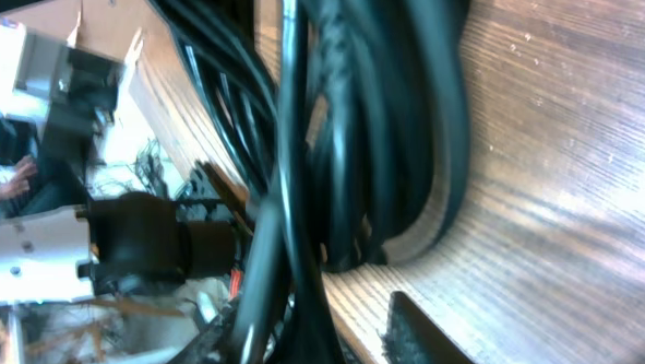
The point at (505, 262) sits 237 mm from the camera.
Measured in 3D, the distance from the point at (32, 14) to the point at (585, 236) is 858 mm.
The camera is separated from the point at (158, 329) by 2347 mm.
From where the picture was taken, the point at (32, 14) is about 628 mm away.
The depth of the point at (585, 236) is 209 mm.
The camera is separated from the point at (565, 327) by 211 mm.
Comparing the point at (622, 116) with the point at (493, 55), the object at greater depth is the point at (493, 55).
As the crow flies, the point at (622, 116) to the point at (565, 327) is 130 mm.
